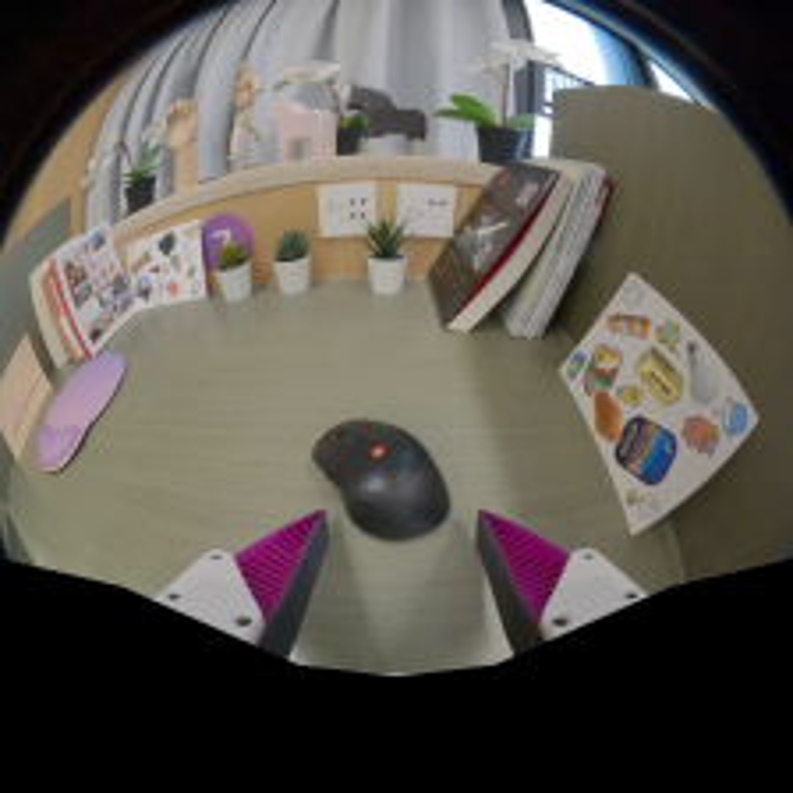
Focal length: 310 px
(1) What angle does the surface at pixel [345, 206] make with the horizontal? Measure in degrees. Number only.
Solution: 89
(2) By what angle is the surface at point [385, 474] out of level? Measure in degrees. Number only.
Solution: 16
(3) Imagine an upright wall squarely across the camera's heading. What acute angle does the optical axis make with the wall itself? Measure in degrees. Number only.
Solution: 46
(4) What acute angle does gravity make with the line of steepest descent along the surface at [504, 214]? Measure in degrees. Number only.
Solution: 26
